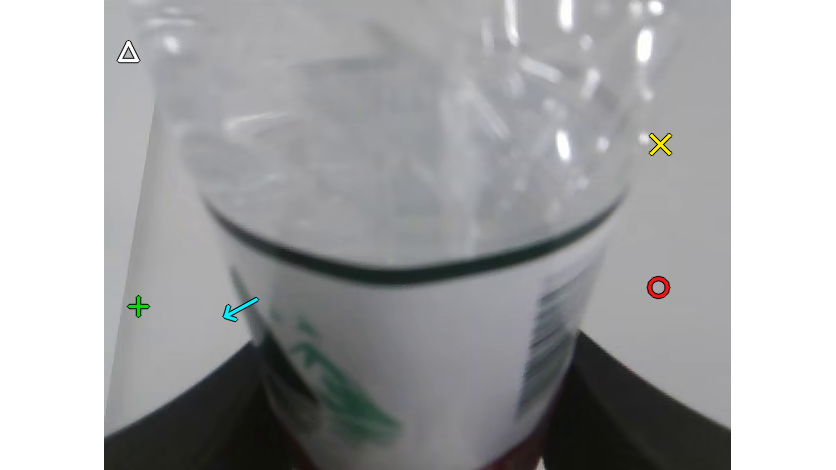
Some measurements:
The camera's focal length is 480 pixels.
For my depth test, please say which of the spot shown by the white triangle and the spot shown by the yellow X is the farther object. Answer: The spot shown by the white triangle.
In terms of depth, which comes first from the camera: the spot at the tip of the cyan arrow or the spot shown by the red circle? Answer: The spot shown by the red circle.
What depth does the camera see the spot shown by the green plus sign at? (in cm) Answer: 43.2 centimeters.
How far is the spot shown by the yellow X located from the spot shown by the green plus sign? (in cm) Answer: 46.6 centimeters.
